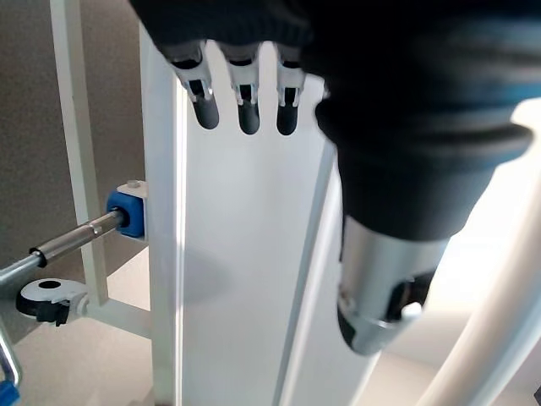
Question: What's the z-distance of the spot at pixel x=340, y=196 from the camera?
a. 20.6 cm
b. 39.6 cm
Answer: a

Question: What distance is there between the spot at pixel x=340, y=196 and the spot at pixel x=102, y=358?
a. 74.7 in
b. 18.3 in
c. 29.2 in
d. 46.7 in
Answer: c

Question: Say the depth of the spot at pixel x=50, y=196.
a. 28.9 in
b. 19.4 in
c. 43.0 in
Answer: b

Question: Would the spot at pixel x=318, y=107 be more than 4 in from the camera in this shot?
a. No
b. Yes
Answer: a

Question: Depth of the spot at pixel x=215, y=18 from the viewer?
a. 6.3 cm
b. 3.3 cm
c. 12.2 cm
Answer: a

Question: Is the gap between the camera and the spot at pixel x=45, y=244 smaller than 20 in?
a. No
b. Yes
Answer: b

